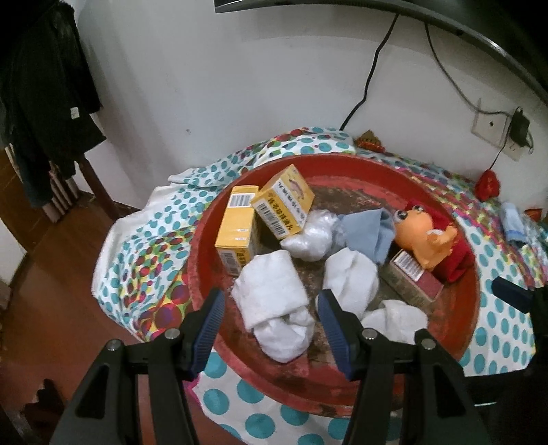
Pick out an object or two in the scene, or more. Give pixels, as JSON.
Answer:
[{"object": "crumpled clear bag", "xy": [308, 236]}, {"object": "chair", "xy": [51, 103]}]

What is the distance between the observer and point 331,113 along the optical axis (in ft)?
1.237

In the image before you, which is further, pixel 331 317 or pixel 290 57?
pixel 290 57

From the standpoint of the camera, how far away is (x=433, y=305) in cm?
16.8

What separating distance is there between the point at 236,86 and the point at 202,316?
1.653ft

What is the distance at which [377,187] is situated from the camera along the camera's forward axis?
0.963 feet

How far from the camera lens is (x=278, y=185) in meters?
0.196

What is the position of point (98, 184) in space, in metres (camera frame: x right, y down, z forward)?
(-0.744, -0.222, 0.663)

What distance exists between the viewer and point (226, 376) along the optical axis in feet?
0.488

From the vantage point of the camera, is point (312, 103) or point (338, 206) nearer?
point (338, 206)

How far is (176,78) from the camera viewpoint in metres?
0.419

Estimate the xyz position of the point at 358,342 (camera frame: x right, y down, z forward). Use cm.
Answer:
(3.5, 4.1, 6.9)

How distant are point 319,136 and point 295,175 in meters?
0.186

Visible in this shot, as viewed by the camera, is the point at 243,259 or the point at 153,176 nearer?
the point at 243,259

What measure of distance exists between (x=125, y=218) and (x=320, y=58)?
60.8cm

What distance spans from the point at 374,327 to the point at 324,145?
0.309m

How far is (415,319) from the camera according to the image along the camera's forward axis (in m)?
0.138

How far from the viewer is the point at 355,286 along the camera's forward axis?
0.153 metres
